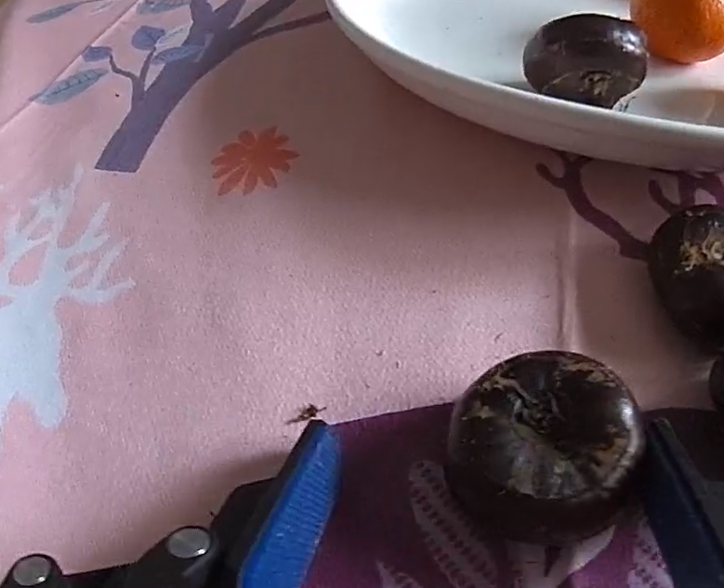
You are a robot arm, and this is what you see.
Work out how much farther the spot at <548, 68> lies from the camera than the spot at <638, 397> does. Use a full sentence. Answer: The additional distance from the camera to the spot at <548, 68>, beyond the spot at <638, 397>, is 0.032 m.
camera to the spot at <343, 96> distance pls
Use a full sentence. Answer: In this image, the depth of the spot at <343, 96> is roughly 0.211 m.
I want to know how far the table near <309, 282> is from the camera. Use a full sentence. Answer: The table near <309, 282> sits 0.159 m from the camera.
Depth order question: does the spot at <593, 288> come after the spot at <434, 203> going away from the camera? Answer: No
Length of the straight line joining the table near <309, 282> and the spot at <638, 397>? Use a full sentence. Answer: From the table near <309, 282> to the spot at <638, 397> it is 0.092 m.
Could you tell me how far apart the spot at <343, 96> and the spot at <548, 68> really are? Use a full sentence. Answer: Between the spot at <343, 96> and the spot at <548, 68>, the distance is 0.084 m.
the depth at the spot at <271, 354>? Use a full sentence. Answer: Looking through the camera, the spot at <271, 354> is about 0.146 m away.
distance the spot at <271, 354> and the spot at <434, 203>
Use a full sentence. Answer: The segment joining the spot at <271, 354> and the spot at <434, 203> has a length of 0.067 m.
